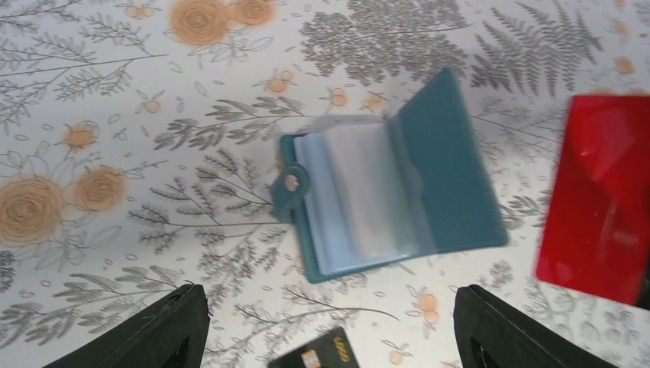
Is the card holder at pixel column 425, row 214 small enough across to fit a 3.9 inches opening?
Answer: No
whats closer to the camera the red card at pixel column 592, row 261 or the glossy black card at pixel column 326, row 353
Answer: red card
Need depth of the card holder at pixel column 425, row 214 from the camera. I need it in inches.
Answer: 8.9
